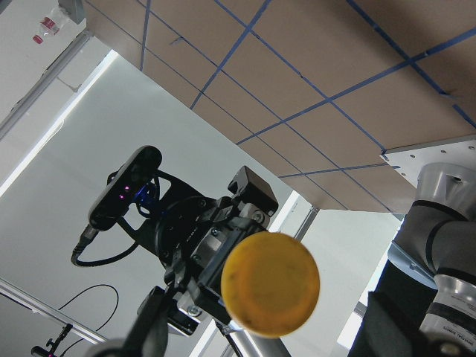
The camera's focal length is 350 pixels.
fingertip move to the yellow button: Right by 0 cm, up by 2 cm, back by 2 cm
